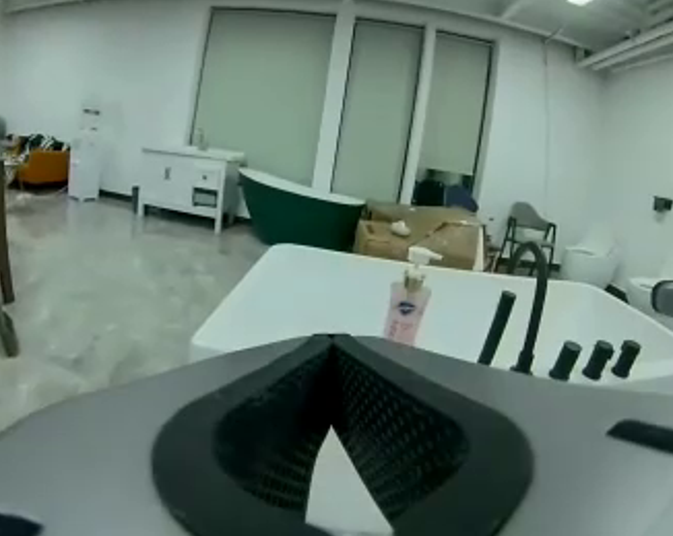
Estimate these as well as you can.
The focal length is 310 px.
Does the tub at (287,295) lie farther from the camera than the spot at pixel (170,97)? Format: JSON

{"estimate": false}

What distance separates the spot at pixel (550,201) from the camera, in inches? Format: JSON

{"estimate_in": 129.7}

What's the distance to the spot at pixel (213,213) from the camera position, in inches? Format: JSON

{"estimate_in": 119.5}

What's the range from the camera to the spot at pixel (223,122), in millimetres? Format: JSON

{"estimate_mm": 3249}

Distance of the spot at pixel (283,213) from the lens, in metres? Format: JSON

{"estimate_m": 2.770}

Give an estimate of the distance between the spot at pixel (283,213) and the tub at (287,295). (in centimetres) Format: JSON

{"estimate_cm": 200.0}

